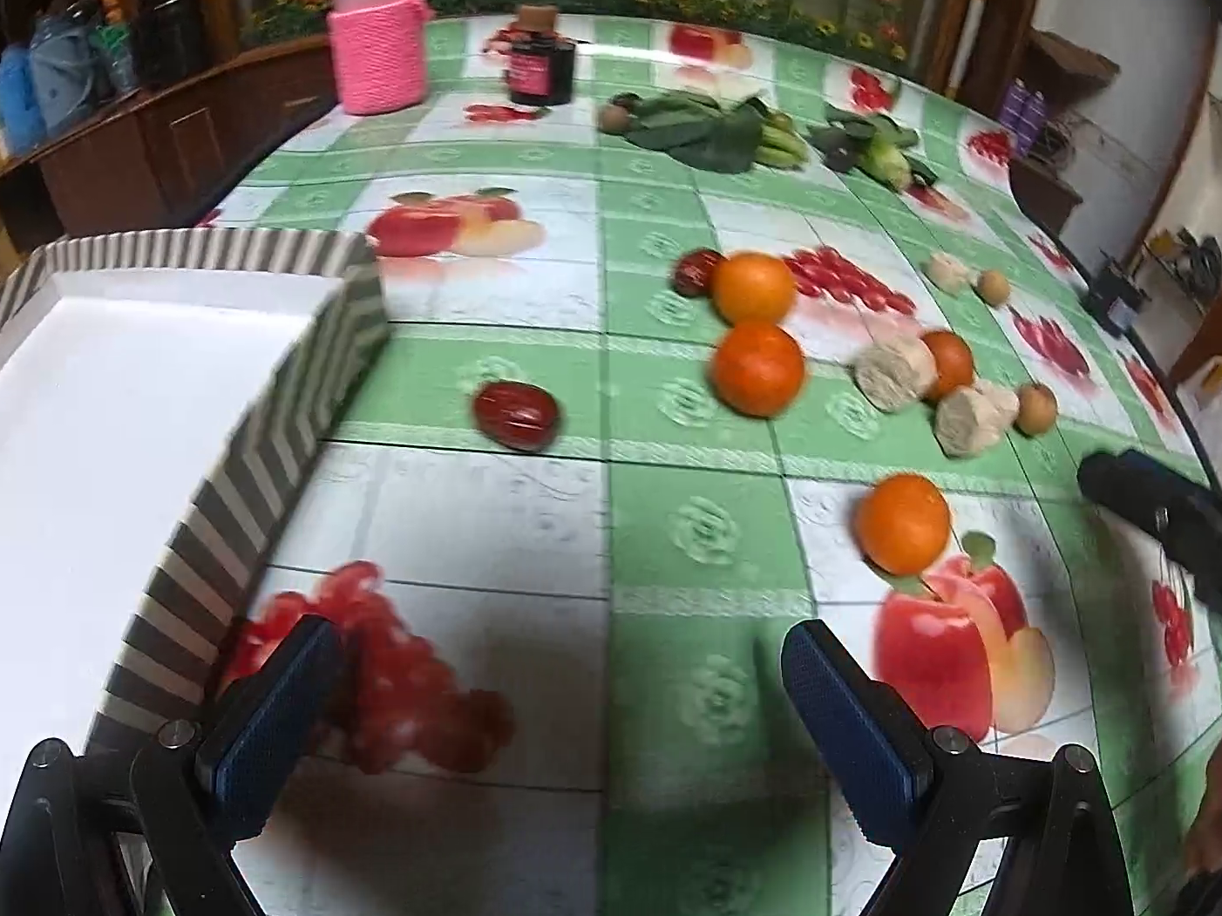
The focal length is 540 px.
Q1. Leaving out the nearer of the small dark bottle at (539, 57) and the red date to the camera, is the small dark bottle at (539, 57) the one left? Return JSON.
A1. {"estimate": "yes"}

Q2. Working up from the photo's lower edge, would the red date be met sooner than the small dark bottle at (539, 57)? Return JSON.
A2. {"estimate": "yes"}

